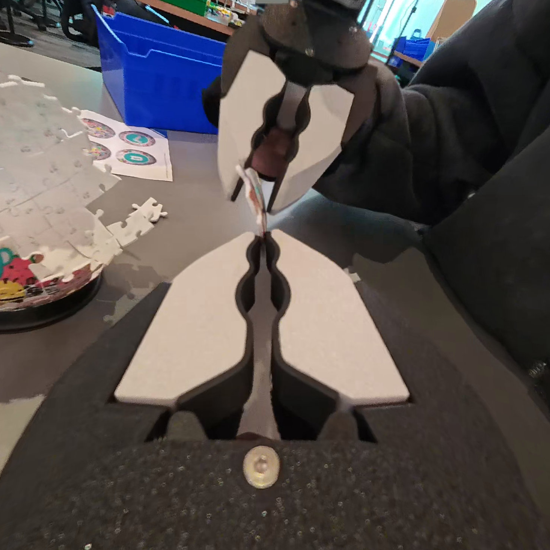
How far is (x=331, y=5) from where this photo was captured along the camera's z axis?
0.18 m

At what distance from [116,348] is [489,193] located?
36.9 cm

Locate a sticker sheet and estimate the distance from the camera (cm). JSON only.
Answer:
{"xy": [132, 149], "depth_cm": 36.9}

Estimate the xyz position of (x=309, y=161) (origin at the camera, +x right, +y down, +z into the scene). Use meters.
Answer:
(0.017, -0.060, 0.154)

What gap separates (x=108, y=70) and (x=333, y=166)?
0.39 metres

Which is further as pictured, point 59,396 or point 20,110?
point 20,110

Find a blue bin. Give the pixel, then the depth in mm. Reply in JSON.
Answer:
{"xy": [163, 79], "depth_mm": 383}

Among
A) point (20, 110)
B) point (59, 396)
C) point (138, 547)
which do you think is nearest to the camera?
point (138, 547)

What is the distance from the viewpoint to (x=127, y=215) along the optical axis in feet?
0.93

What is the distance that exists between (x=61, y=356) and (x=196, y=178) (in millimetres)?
258

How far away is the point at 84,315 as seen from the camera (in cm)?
20.2

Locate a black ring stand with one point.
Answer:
(23, 315)

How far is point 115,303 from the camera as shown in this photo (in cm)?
21.5

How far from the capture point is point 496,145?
33.6 centimetres

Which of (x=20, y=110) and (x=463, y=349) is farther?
(x=463, y=349)

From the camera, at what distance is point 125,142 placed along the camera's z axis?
1.236 ft

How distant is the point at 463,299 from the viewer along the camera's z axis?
1.184ft

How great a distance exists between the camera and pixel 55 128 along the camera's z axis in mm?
188

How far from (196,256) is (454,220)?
299 millimetres

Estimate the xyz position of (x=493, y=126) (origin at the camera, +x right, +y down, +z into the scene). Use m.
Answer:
(0.238, -0.166, 0.328)
